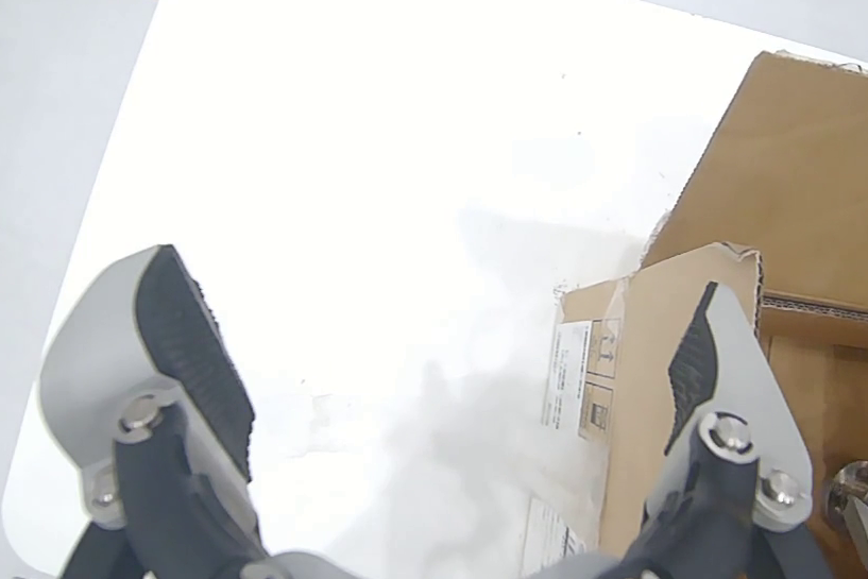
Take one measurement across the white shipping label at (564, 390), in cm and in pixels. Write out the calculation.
Physical span ≈ 8.1 cm
Edge pixels: (559, 430), (573, 322)
Span in the image = √((573 − 559)² + (430 − 322)²) = 109 px
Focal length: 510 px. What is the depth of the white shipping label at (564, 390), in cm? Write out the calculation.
Depth = focal length × physical span / span in the image = 510 × 8.1 / 109 = 37.9 cm
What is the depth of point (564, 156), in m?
0.437
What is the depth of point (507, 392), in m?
0.411
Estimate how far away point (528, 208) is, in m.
0.430
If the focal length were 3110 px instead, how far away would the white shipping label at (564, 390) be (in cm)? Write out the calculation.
Depth = focal length × physical span / span in the image = 3110 × 8.1 / 109 = 231.1 cm
